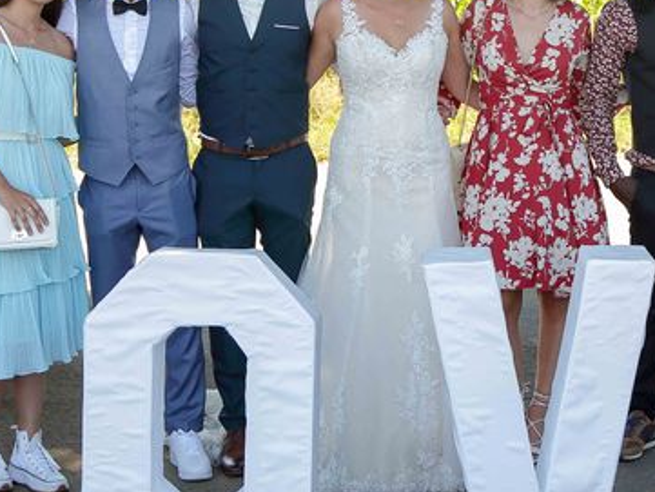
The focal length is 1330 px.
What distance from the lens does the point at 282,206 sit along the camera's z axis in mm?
4898

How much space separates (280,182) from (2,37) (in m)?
1.11

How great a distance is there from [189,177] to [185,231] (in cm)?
21

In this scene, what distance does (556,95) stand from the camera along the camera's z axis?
15.9 feet

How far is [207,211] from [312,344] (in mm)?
1102

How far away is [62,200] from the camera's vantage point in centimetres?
482

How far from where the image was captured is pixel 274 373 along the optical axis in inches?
159

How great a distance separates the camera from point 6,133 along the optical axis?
4636mm

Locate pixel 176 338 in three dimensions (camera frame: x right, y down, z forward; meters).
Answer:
(-0.57, 0.35, 5.05)

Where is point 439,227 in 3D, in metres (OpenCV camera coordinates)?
(0.41, -0.07, 4.87)

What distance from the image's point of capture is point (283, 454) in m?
4.05

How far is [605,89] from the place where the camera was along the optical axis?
16.2 feet

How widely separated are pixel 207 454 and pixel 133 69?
1.53m

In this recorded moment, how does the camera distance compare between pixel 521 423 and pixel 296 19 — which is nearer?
pixel 521 423

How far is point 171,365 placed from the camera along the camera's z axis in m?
5.10

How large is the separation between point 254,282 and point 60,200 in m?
1.12

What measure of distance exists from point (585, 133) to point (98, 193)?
1848 millimetres

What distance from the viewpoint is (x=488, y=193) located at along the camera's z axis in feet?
16.1

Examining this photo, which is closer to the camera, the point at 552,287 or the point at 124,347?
the point at 124,347

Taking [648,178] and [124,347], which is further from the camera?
[648,178]

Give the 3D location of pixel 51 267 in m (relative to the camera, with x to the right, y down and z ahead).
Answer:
(-0.98, 0.08, 4.77)
